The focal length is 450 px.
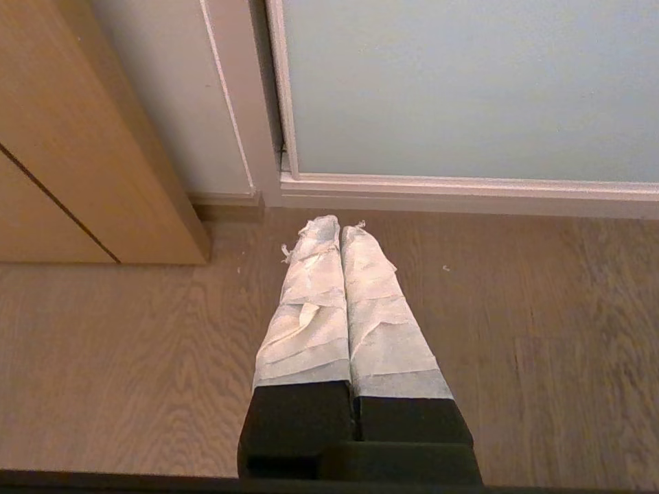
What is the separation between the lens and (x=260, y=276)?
29.15 inches

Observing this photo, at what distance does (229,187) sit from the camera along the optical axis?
72.1 cm

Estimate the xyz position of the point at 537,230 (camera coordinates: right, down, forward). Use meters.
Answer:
(0.351, -0.028, 0.788)

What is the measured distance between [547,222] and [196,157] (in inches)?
23.43

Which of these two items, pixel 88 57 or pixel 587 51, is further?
pixel 587 51

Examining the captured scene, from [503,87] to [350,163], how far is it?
24.0cm

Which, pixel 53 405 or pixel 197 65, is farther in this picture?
pixel 53 405

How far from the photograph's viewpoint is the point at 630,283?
0.748 metres

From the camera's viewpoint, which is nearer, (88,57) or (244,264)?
(88,57)

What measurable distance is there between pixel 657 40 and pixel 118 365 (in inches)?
31.90

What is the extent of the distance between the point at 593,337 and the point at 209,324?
0.597 metres

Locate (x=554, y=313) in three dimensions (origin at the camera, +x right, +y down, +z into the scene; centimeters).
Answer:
(35.0, 10.4, 72.4)

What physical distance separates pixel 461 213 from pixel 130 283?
585 millimetres

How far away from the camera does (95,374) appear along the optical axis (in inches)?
26.10

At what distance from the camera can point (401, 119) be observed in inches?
24.32

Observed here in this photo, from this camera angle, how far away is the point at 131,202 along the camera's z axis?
540 mm

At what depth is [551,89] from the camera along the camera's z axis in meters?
0.568

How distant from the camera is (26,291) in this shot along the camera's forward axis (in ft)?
2.347

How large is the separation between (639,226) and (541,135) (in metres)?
0.300

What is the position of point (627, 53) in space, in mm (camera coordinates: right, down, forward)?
(327, -214, 519)

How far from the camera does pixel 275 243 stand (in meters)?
0.767

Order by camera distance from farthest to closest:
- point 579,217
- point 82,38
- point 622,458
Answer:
point 579,217
point 622,458
point 82,38

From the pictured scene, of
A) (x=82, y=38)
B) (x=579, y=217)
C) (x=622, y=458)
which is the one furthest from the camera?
(x=579, y=217)
